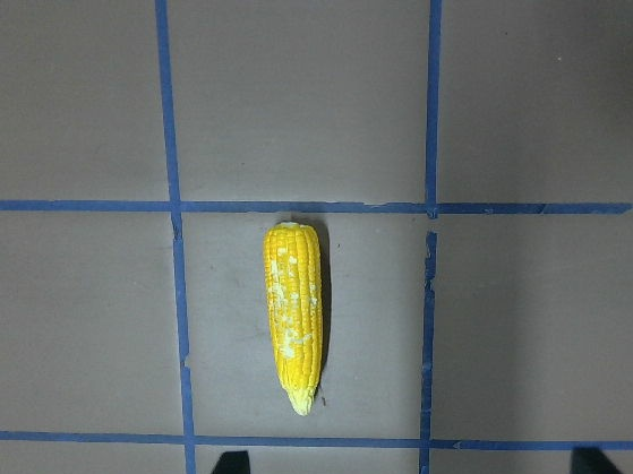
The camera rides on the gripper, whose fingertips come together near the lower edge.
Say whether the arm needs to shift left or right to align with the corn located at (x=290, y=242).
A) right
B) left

B

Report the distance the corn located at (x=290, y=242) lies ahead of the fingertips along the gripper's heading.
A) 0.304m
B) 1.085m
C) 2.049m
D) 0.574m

A

